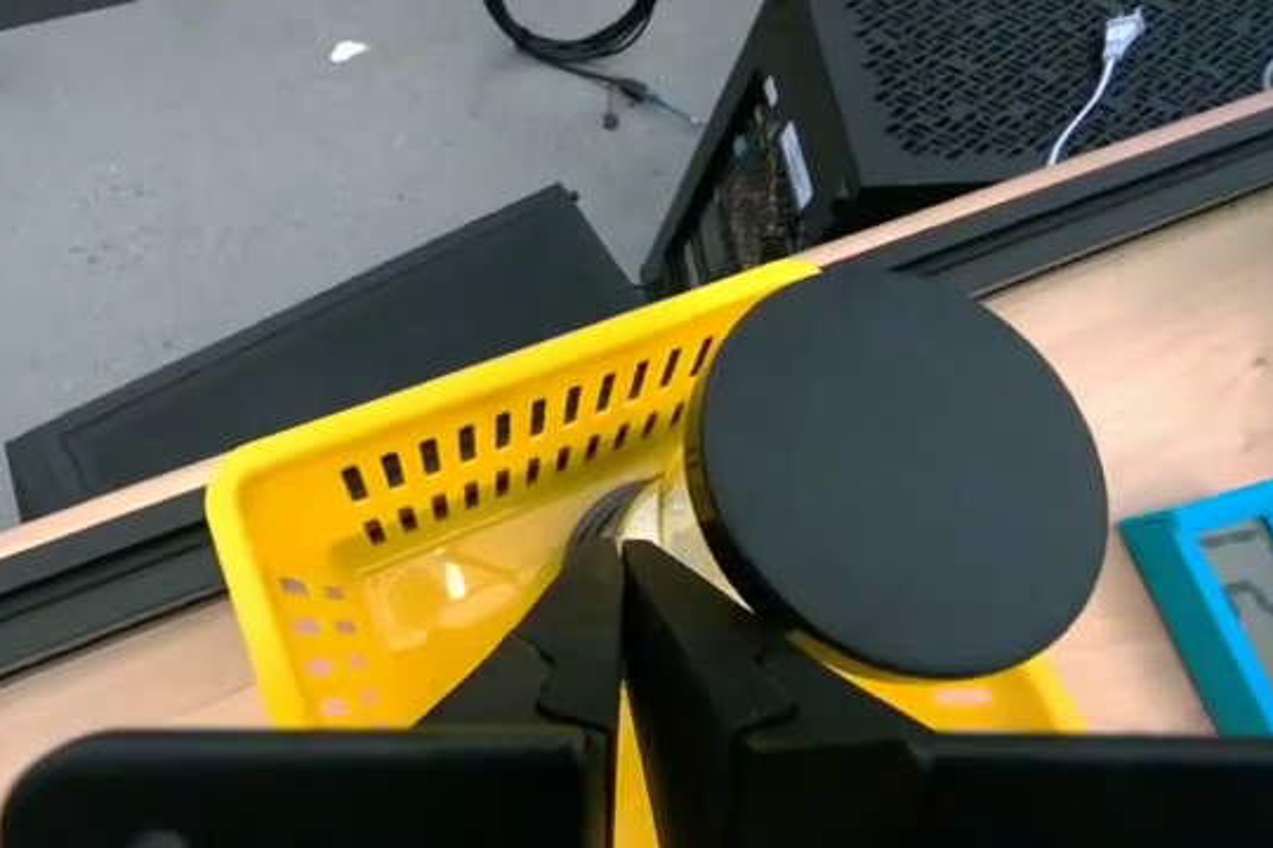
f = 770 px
Operator: Rotate the picture 90 degrees anticlockwise: which edge, top or bottom, is the black disc now closer to?
Robot: top
Operator: Were the photo reflected across its horizontal midline, where would the black disc end up, right or left?
Robot: right
